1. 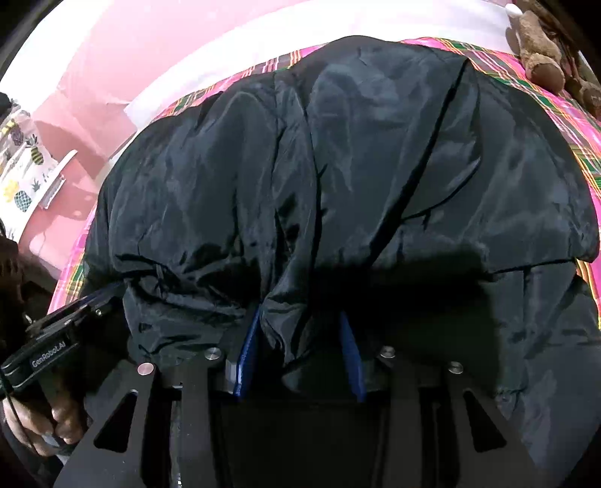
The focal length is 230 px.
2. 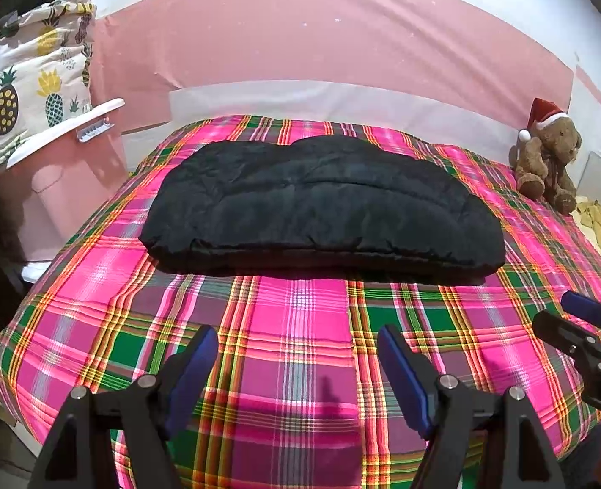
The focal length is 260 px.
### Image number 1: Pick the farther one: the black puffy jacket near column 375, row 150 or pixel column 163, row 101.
Pixel column 163, row 101

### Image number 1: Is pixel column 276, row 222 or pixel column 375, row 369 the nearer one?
Pixel column 375, row 369

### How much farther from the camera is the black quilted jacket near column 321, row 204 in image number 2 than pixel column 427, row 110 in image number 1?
19.4 centimetres

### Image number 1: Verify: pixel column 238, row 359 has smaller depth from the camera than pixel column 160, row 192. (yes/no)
Yes

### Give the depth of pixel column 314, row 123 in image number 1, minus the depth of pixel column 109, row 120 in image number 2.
-37.9 centimetres

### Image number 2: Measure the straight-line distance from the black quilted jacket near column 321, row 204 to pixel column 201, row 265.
Approx. 14.8 centimetres

